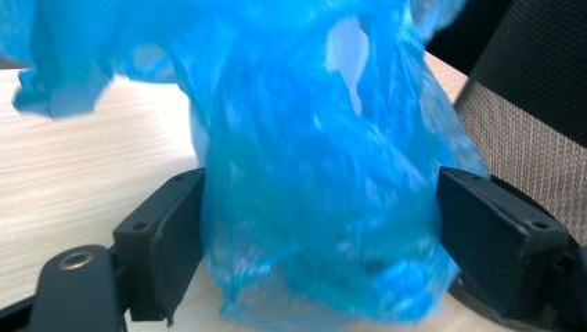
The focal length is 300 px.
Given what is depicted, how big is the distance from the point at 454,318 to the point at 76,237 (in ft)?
1.00

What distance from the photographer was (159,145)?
1.027ft

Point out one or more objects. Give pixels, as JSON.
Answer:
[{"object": "blurred blue bag", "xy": [312, 208]}]

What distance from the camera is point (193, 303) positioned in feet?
0.69

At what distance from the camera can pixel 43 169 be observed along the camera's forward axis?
0.857 ft

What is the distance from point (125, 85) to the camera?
1.225 ft

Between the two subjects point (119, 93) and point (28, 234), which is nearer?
point (28, 234)

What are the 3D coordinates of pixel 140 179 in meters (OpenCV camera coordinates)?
(-0.142, 0.012, 0.277)

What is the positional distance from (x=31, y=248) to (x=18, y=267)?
0.047 feet

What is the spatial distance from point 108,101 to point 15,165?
0.383 feet

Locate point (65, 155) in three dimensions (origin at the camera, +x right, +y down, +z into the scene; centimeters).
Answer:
(-21.2, -1.0, 27.7)

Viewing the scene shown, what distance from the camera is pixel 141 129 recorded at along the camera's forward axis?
1.065 feet

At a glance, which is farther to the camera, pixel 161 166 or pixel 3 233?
pixel 161 166

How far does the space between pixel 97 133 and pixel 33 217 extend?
0.11 meters

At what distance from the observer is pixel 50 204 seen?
0.24 m

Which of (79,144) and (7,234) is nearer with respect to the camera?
(7,234)

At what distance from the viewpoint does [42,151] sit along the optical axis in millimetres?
275

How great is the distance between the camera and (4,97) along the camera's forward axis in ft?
1.02
